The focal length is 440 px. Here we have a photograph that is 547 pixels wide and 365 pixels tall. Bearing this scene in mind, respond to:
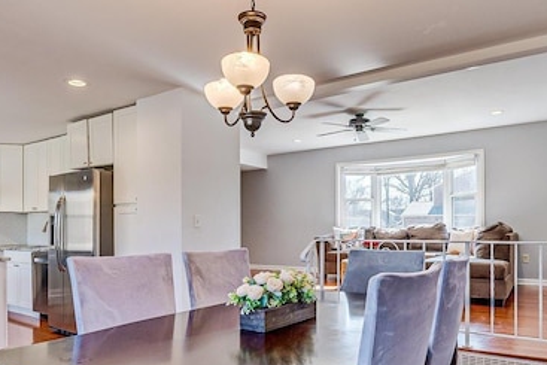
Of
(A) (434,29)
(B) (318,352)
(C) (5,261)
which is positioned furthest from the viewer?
(C) (5,261)

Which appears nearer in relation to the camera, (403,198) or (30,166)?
(30,166)

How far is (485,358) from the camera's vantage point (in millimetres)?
2929

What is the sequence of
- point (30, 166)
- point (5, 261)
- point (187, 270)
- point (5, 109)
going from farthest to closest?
point (30, 166)
point (5, 109)
point (5, 261)
point (187, 270)

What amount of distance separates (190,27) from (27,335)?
3.63 m

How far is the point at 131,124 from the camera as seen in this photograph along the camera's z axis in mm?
4457

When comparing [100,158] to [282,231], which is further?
[282,231]

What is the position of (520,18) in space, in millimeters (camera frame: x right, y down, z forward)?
(1523, -995, 2743)

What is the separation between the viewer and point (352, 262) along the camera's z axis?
2.80 metres

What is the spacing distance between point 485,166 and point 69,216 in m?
5.61

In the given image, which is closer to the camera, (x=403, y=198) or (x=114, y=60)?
(x=114, y=60)

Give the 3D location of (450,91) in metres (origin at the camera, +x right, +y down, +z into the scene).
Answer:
(1.88, -0.94, 4.68)

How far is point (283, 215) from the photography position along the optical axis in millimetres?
8435

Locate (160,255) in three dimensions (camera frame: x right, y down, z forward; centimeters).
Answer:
(-58, 38, 227)

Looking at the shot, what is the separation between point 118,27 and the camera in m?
2.90

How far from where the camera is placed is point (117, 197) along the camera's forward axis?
445 centimetres

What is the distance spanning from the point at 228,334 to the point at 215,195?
105 inches

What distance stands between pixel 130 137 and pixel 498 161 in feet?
16.7

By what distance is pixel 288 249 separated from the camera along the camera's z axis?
831 centimetres

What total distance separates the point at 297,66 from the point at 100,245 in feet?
8.24

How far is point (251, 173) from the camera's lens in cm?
893

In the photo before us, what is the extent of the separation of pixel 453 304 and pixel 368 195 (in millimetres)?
5996

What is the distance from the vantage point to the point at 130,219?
4298 millimetres
